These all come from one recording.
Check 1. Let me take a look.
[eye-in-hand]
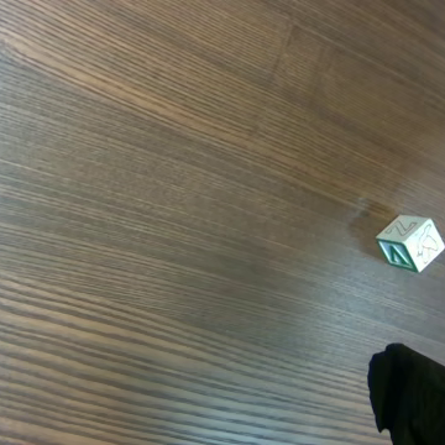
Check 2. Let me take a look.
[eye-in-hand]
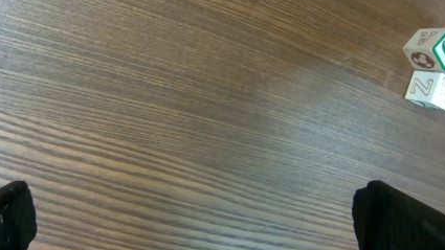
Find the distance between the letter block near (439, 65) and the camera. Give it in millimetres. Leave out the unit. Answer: 308
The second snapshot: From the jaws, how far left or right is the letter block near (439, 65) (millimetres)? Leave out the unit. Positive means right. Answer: +220
